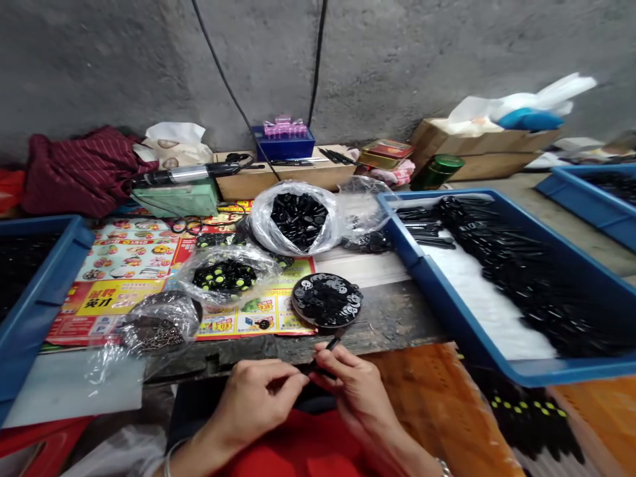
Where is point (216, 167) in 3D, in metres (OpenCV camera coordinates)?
(-0.211, -0.196, 0.403)

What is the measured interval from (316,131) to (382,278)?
500 mm

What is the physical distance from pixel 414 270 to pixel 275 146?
46.9cm

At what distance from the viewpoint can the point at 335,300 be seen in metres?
0.363

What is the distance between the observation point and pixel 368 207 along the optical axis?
437mm

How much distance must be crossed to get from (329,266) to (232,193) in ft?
1.080

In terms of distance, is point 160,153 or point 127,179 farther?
point 160,153

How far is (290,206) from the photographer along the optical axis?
41.7 centimetres

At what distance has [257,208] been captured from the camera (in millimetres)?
375

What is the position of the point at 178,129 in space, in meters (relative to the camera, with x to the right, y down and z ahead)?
(-0.293, -0.308, 0.393)

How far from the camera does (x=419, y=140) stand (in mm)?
602

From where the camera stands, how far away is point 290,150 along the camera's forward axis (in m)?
0.492

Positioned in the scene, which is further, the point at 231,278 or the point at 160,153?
the point at 160,153

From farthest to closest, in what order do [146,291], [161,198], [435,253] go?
[435,253]
[161,198]
[146,291]

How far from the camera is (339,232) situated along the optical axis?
16.90 inches

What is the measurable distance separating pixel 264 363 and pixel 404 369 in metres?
0.575

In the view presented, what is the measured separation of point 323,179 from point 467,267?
403mm

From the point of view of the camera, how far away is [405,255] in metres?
0.448

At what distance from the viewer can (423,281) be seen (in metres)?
0.414

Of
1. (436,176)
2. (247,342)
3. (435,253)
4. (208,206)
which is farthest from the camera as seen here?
(436,176)

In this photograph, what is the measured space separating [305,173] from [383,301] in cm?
40.6

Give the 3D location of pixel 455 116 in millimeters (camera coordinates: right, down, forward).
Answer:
(304, -366, 526)
